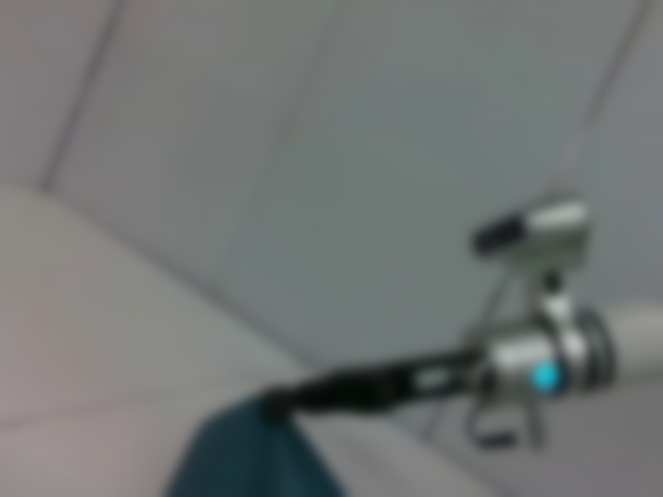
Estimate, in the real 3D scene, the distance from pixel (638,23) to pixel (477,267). About 33.6 cm, straight-line.
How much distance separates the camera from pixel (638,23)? 73.3 cm from the camera.
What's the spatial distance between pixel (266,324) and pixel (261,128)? approx 29.6 cm
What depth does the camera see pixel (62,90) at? About 107.0 cm.
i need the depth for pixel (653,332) Roughly 45.4 cm from the viewpoint.
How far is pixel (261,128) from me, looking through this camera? Close to 95.5 cm.
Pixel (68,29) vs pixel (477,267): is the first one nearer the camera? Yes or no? no
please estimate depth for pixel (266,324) 93.3 cm from the camera.
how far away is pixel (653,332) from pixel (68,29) Estimated: 96.0 cm.
